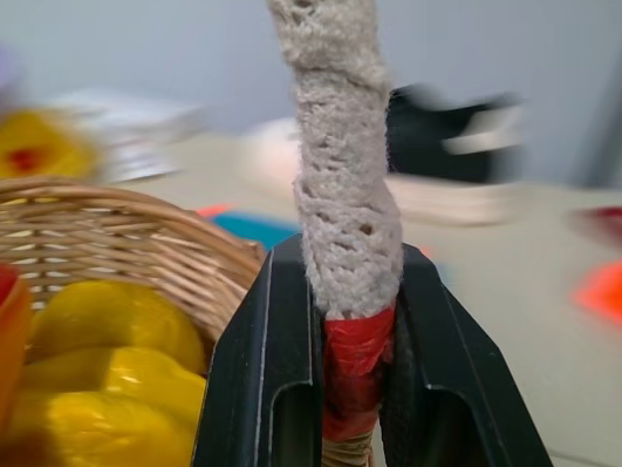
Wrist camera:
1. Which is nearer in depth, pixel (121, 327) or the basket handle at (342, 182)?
The basket handle at (342, 182).
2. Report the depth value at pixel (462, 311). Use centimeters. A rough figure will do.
7 cm.
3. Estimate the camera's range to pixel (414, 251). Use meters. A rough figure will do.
0.08 m.
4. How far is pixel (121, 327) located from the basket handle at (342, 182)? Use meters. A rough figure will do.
0.16 m.
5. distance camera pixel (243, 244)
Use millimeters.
210 mm.
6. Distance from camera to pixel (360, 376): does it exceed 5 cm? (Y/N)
Y.
